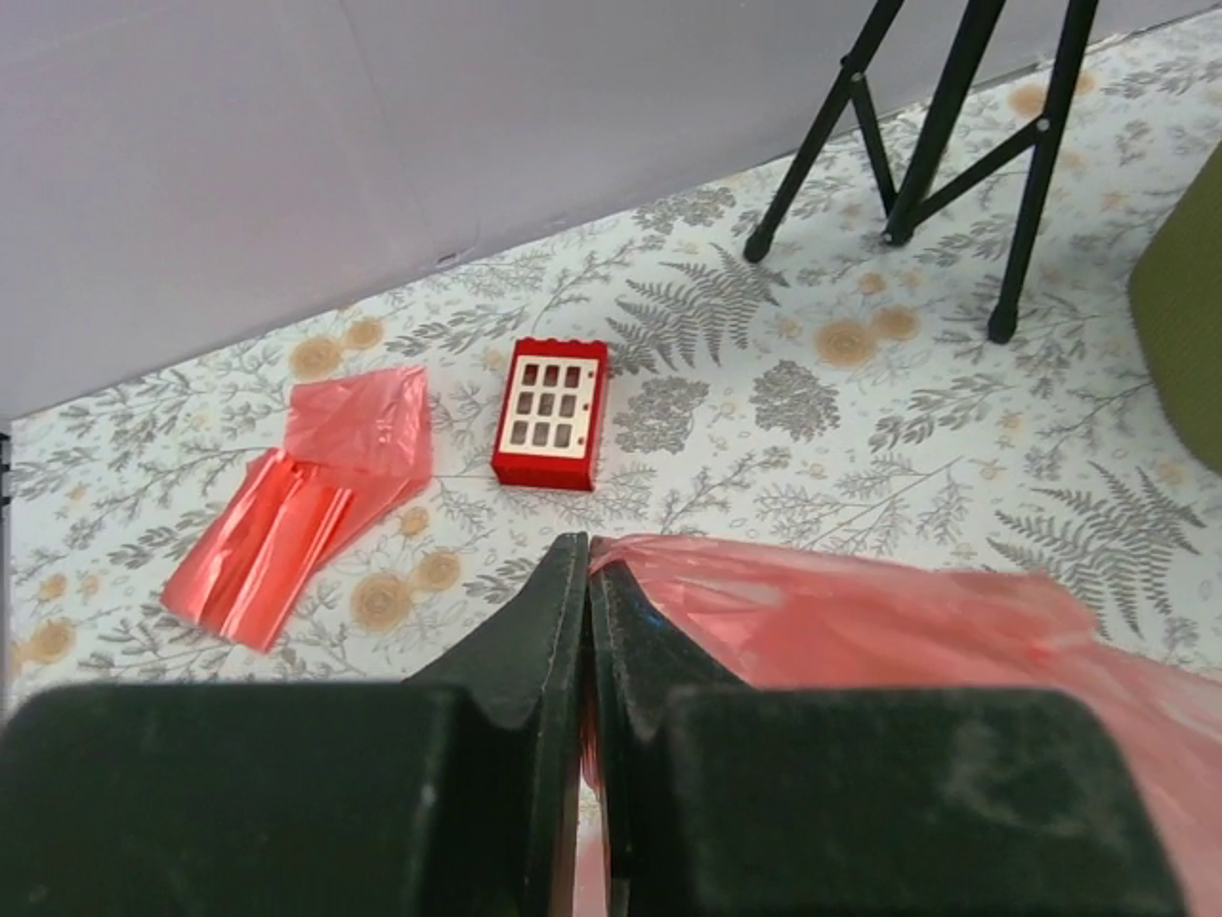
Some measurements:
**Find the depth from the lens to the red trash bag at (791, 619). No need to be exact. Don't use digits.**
eighteen inches

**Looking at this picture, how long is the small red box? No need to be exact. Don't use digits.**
four inches

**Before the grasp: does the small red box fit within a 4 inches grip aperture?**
yes

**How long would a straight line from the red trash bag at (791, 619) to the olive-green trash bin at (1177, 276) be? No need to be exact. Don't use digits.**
thirteen inches

